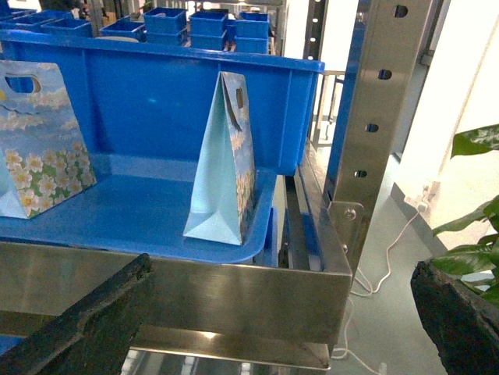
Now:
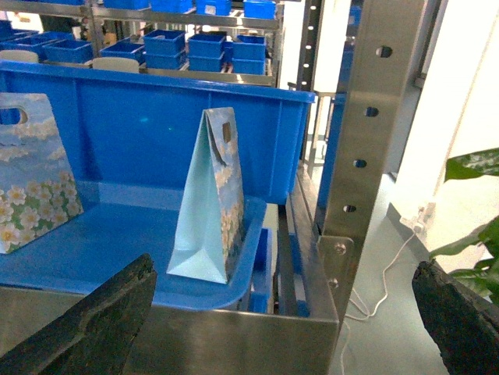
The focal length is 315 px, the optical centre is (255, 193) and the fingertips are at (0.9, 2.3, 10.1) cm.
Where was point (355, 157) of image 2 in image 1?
[368, 121]
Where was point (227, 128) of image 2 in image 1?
[240, 93]
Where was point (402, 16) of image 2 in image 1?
out of view
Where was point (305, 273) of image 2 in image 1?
[317, 234]
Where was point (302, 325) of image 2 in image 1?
[316, 278]
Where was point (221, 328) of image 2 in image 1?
[239, 282]
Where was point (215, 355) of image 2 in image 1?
[232, 307]
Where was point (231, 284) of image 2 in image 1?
[245, 245]
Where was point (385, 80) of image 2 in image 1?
[399, 41]
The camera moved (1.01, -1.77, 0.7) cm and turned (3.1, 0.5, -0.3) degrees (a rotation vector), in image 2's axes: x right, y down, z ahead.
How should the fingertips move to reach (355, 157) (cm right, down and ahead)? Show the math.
In image 1: (368, 121)
Lens distortion: small
Corrected for the turn = (368, 121) rotated by (-3.1, -0.5, 0.3) degrees = (364, 139)
Disparity in y = 139 - 157 = -18 px
Pixels from centre = 139 - 193 = -54 px
Depth = (focal length · move down - pixels from centre · move ahead) / disparity = (315 · (-1.77) - (-54) · 0.7) / (-18) = (-557.55 - (-37.8)) / (-18) = -519.75 / (-18) = 28.9 cm
Right of the camera = (x - centre x) · depth / focal length = (355 - 255) · 28.9 / 315 = 9.2 cm
Down from the camera = (y - centre y) · depth / focal length = (157 - 193) · 28.9 / 315 = -3.3 cm
From the fingertips = (right, down, depth) - fingertips = (9.2, -3.3, 28.9) - (0.9, 2.3, 10.1) = (8.3, -5.6, 18.8) cm
Between the fingers? no
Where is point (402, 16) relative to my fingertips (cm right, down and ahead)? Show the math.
In image 1: out of view, so can't triangulate
Estimated depth ≈ 24.4 cm
Right of the camera = (x - centre x) · depth / focal length = (402 - 255) · 24.4 / 315 = 11.4 cm
Down from the camera = (y - centre y) · depth / focal length = (16 - 193) · 24.4 / 315 = -13.7 cm
From the fingertips = (right, down, depth) - fingertips = (11.4, -13.7, 24.4) - (0.9, 2.3, 10.1) = (10.5, -16.0, 14.3) cm
Between the fingers? no
